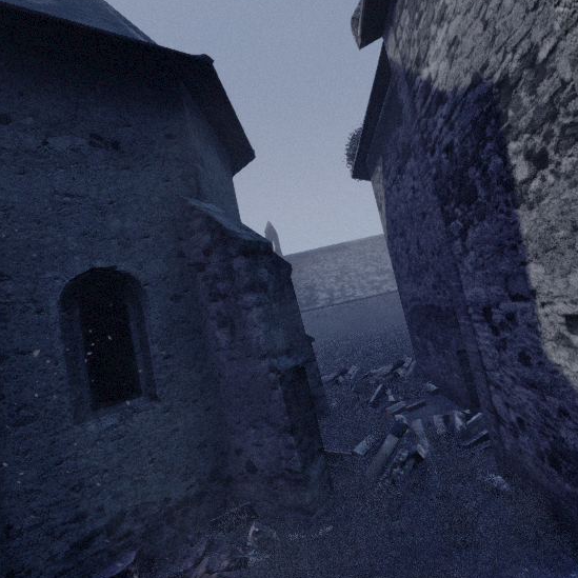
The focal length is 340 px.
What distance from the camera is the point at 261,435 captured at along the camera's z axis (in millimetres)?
4796

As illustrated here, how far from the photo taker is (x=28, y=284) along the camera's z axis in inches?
166

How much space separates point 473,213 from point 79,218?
16.3 feet

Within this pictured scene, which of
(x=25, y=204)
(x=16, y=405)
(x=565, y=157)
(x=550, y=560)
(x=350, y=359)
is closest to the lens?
(x=565, y=157)

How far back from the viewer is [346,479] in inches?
207

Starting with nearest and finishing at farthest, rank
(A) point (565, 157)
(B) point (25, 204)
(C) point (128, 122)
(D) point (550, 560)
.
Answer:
(A) point (565, 157) → (D) point (550, 560) → (B) point (25, 204) → (C) point (128, 122)

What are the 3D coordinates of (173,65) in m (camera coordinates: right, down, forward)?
(-1.90, -3.68, 5.43)

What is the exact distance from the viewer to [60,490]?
161 inches

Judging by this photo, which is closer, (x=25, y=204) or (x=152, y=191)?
(x=25, y=204)

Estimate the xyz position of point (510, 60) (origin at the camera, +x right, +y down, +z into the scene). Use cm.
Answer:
(173, -179, 249)

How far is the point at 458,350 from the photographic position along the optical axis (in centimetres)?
701

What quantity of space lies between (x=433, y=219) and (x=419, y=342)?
5.71 metres

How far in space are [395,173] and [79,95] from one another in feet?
21.6

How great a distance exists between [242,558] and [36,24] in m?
7.13

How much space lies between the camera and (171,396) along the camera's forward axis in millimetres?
4874

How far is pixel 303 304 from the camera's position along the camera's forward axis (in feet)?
100.0

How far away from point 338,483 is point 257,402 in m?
1.57

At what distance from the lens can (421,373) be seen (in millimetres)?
10240

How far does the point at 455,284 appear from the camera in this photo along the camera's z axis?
4588mm

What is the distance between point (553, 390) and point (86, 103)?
672 centimetres

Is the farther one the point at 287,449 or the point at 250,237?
the point at 250,237

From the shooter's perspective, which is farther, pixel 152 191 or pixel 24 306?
pixel 152 191

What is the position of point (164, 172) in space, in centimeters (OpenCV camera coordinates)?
(-197, -187, 536)
